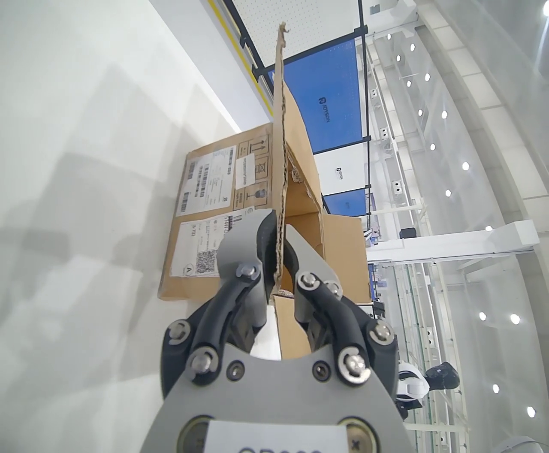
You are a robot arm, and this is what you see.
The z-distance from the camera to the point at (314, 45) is 190.5 cm.
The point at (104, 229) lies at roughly 21.6 cm from the camera.
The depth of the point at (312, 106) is 252.8 cm.
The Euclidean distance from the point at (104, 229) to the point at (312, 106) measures 282.4 cm.
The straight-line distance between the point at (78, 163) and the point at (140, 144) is 8.5 cm.
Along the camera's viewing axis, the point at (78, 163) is 19.9 cm out.
